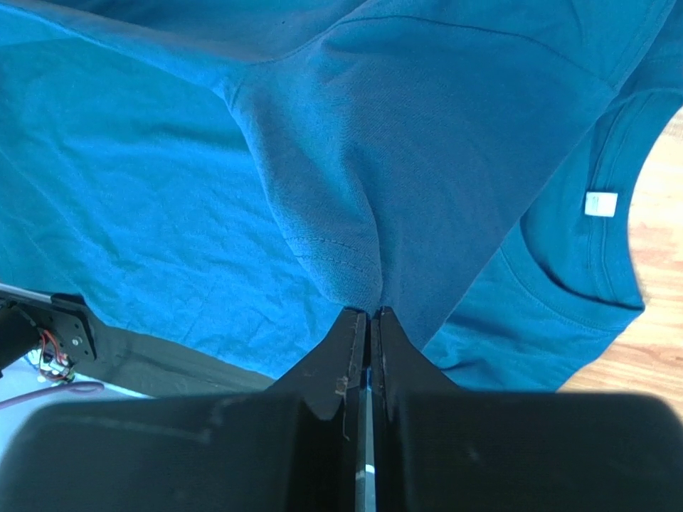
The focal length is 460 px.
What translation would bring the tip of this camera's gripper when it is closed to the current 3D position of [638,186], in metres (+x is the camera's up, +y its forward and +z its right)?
(0.060, 0.121, 0.174)

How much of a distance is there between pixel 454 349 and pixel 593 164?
173 mm

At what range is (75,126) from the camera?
42.4 centimetres

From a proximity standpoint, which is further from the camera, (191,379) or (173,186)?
(191,379)

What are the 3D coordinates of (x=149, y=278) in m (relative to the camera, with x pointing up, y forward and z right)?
(-0.023, 0.482, -0.195)

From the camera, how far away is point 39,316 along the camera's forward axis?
57.8cm

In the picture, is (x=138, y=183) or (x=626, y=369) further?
(x=138, y=183)

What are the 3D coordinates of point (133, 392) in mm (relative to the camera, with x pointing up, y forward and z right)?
(-171, 592, -260)

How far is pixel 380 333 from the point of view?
109 mm

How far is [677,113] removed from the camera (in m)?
0.246

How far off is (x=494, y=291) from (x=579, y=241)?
0.070 meters

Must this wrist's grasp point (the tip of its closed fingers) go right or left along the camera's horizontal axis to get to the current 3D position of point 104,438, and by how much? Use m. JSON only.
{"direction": "left", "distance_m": 0.027}

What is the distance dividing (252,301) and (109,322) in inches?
7.93

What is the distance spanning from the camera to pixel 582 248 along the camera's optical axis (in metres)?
0.298

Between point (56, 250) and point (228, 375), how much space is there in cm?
22.8

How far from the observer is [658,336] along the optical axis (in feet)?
1.013

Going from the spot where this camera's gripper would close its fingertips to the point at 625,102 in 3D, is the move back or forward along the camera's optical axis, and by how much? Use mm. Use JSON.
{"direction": "forward", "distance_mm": 101}

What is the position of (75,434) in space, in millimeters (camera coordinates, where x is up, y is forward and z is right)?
(-13, 34, -19)

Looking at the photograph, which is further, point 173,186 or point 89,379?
point 89,379

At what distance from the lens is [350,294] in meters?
0.150

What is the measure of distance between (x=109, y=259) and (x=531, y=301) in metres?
0.412

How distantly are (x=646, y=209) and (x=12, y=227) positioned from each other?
0.599 m

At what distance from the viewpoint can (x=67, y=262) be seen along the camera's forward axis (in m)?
0.513

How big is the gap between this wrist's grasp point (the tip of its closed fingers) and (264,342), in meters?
0.326

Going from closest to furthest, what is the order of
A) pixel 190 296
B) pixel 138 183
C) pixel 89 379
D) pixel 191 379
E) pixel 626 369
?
pixel 626 369 → pixel 138 183 → pixel 190 296 → pixel 191 379 → pixel 89 379

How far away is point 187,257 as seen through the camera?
446 mm

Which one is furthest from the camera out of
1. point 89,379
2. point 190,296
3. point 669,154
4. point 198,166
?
point 89,379
